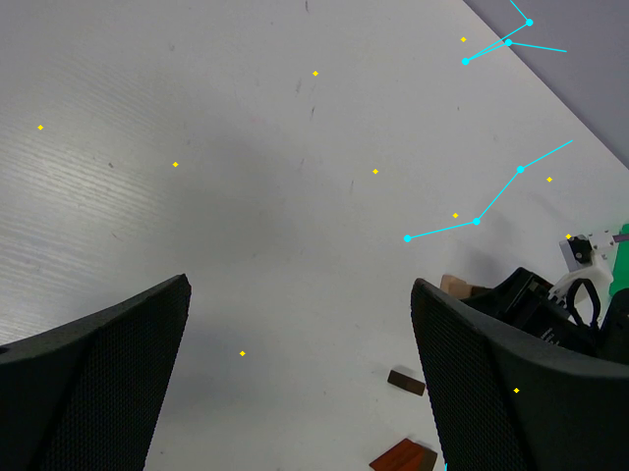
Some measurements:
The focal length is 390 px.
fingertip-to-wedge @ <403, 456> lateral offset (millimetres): right: 107
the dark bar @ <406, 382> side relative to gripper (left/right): right
